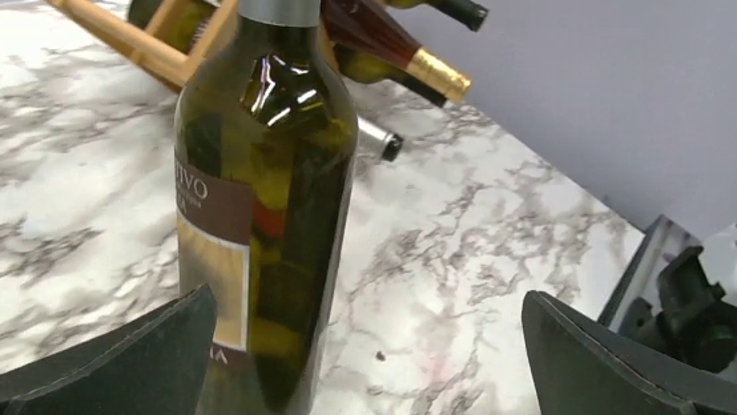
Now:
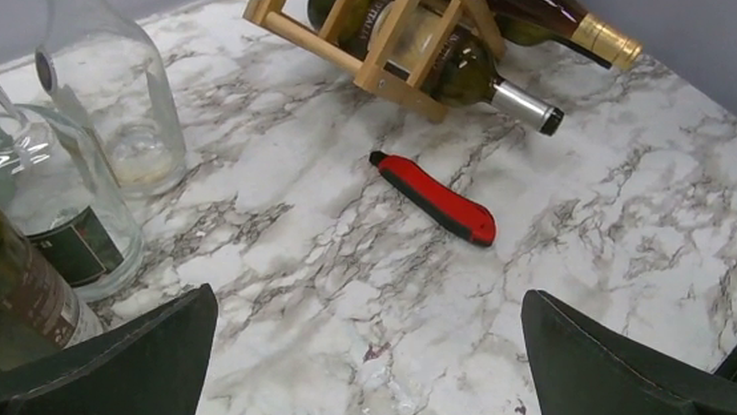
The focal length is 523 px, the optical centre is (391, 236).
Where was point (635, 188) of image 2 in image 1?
[471, 220]
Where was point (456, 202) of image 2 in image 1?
hidden
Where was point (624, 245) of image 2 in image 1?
[466, 273]
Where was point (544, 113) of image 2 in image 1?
[384, 138]
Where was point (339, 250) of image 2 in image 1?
[159, 281]
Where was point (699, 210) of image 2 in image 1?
[528, 241]
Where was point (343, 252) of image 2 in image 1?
[164, 283]
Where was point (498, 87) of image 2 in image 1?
hidden
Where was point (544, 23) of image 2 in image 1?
[382, 53]
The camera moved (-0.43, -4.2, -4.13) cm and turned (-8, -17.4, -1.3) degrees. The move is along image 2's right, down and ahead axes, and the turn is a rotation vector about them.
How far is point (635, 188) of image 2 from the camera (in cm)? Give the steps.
Match in image 1: (471, 220)
Lens distortion: small
Without the rotation = (471, 220) rotated by (8, 17.4, 1.3) degrees = (651, 144)
Shift in y = 144 - 188 = -44 px
Pixels from centre = 144 - 236 = -92 px
Depth = (focal length * move down - pixels from centre * move ahead) / shift = (523 * (-4.2) - (-92) * (-4.13)) / (-44) = (-2196.6 - 379.96) / (-44) = -2576.56 / (-44) = 58.6 cm
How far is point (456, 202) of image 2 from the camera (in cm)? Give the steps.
Match in image 1: hidden, so can't triangulate
Depth ~ 52.1 cm
